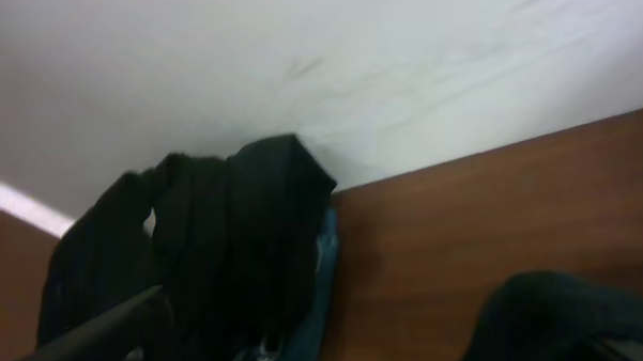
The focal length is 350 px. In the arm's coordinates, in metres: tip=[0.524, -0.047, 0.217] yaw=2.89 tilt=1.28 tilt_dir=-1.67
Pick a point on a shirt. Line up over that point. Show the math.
Shirt: at (556, 318)
Going straight down, the gripper lands: below the image
Gap right in the image ≈ 0.050 m
Gap up in the image ≈ -0.012 m, after correcting for the viewing angle (in raw pixels, the point is above the landing spot)
Image right, in the arm's axes = (cos(yaw), sin(yaw)) = (cos(2.89), sin(2.89)) = (-0.969, 0.249)
Image up, in the arm's axes = (-sin(yaw), cos(yaw)) = (-0.249, -0.969)
Move = gap right × image right + gap up × image up = 0.050 × (-0.969, 0.249) + (-0.012) × (-0.249, -0.969) = (-0.045, 0.024) m
Goal = tip + move = (0.524, -0.047) + (-0.045, 0.024) = (0.479, -0.023) m
Length of the move = √((-0.045)² + 0.024²) = 0.051 m
Lined up to begin with (within 0.02 m)? 0.051 ≥ 0.02, so no
